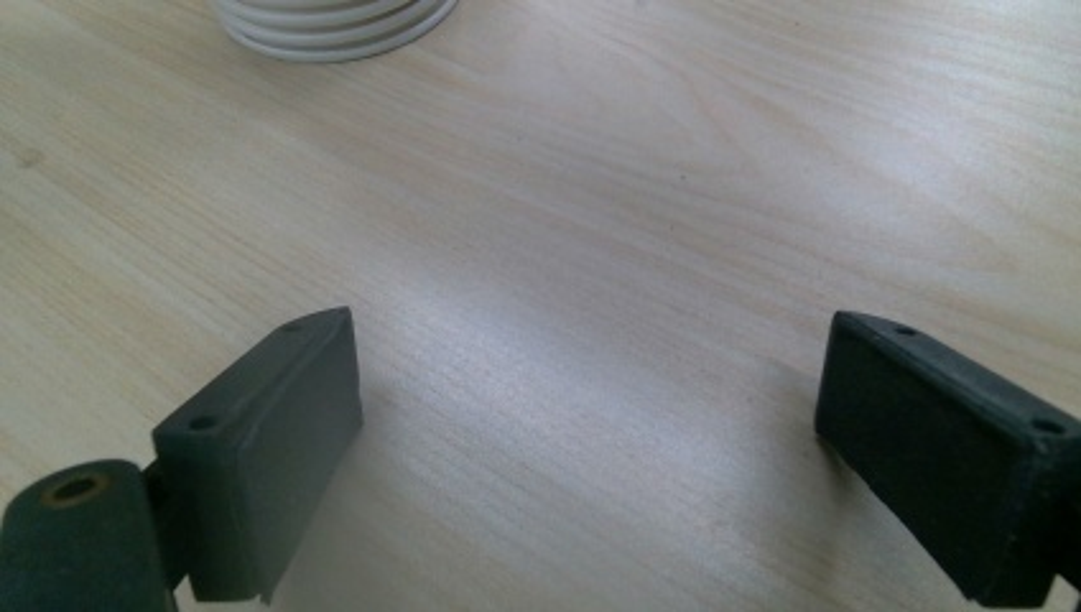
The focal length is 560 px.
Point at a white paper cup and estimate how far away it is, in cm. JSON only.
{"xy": [302, 31], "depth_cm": 14.0}
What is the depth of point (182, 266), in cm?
11.7
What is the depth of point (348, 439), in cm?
9.5
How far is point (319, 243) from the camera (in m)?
0.120
